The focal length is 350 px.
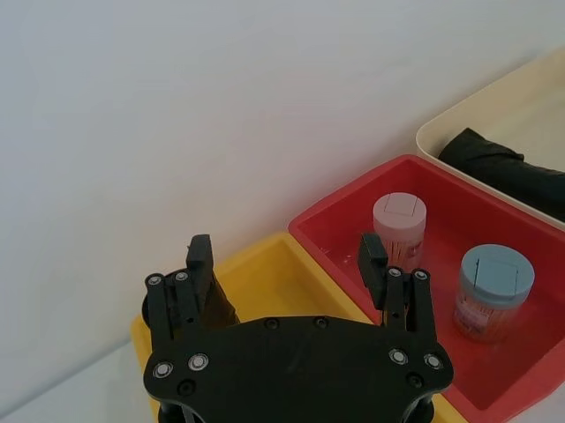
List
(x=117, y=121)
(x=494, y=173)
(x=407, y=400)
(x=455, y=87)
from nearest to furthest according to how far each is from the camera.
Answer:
1. (x=407, y=400)
2. (x=117, y=121)
3. (x=494, y=173)
4. (x=455, y=87)

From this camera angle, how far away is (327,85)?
1.187 ft

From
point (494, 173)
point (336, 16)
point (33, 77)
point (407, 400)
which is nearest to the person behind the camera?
point (407, 400)

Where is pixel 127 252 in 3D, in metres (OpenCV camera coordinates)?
(-0.152, 0.045, 0.336)

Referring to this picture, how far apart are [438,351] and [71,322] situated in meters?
0.359

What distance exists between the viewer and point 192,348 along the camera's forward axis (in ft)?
0.351

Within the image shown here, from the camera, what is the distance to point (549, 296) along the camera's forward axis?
30.8 centimetres

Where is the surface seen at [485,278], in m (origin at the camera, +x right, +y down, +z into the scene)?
(0.150, 0.054, 0.257)

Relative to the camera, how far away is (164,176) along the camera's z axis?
0.320 meters

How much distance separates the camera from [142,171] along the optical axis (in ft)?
1.006

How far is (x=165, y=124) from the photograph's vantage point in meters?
0.298

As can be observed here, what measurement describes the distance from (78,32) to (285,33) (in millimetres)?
166

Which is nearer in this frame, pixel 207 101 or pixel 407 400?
pixel 407 400

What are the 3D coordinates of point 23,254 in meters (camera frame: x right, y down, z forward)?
(-0.218, 0.040, 0.288)

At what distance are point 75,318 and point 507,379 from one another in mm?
397

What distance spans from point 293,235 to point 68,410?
0.287m

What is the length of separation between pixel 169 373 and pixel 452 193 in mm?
341

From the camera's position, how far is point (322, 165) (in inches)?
16.16

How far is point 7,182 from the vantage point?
0.847 feet

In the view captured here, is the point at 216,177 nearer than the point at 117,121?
No

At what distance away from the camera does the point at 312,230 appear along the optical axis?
0.380 meters

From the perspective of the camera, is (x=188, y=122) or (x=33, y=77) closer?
(x=33, y=77)

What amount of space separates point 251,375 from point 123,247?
27.5cm
